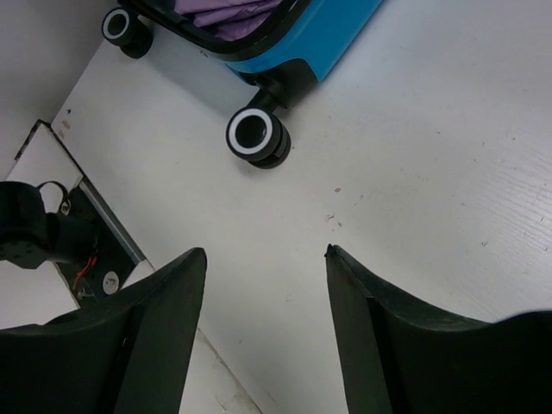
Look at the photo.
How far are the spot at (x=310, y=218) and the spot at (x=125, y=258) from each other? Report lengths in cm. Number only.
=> 25.8
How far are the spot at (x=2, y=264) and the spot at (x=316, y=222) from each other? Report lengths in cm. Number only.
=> 58.4
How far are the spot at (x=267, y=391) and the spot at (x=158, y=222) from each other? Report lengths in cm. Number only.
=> 23.9
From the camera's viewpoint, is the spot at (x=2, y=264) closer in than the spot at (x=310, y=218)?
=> No.
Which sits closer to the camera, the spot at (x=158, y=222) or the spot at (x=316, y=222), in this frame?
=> spot at (x=316, y=222)
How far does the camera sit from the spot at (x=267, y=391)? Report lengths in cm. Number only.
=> 31.6
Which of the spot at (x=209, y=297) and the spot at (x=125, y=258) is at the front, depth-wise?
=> spot at (x=209, y=297)
